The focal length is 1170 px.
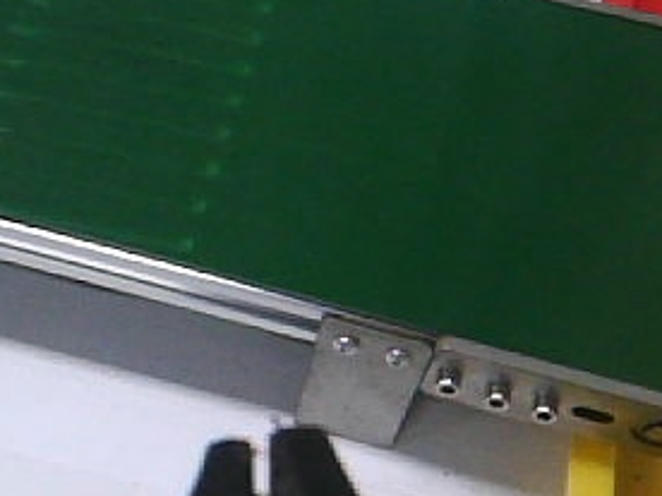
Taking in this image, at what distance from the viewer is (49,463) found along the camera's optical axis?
381mm

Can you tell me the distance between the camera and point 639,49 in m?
0.420

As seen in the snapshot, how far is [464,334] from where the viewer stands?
1.134ft

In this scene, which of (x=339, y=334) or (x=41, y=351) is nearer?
(x=339, y=334)

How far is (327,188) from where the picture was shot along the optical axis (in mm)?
369

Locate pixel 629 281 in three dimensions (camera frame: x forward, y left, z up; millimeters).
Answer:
(364, -91, -10)

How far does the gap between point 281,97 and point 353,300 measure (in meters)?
0.080

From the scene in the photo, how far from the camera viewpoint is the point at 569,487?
0.371 metres

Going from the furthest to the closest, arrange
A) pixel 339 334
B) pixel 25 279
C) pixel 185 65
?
1. pixel 25 279
2. pixel 185 65
3. pixel 339 334

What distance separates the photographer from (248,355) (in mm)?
414

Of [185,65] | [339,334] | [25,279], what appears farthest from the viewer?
[25,279]

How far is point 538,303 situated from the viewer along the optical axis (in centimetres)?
35.6

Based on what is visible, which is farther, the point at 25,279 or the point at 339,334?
the point at 25,279

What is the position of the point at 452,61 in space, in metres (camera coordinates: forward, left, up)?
(0.406, -0.042, 0.065)

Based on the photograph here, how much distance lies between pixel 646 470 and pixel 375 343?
11.8 centimetres

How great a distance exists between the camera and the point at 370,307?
13.65 inches

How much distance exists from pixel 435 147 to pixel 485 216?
0.098 feet

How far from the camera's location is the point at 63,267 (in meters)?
0.351

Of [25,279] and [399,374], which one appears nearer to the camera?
[399,374]

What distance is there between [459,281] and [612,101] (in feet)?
0.316

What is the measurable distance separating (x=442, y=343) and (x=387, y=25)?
0.126 meters

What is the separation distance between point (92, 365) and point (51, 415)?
2.3cm

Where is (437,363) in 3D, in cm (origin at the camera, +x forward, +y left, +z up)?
(34.8, -3.1, -3.4)
